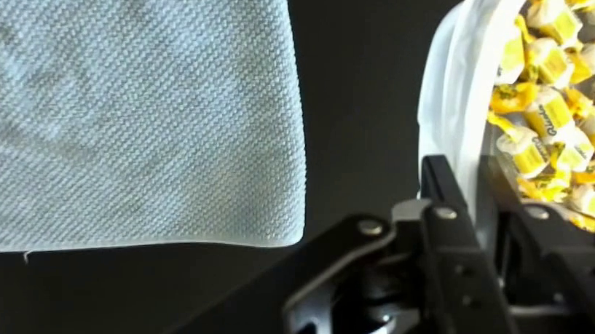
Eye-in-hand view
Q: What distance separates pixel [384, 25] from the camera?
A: 35.0 cm.
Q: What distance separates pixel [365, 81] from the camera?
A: 37.1 cm.
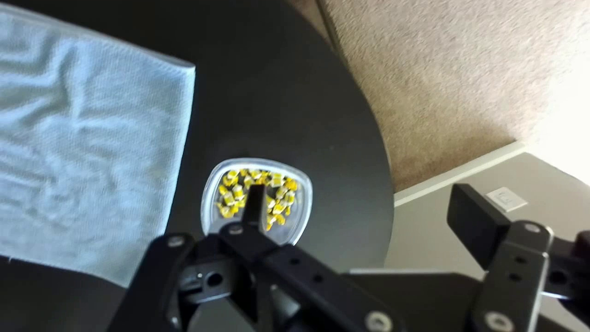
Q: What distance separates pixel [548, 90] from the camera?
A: 128.2 cm.
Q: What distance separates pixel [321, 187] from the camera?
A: 59.1 cm.
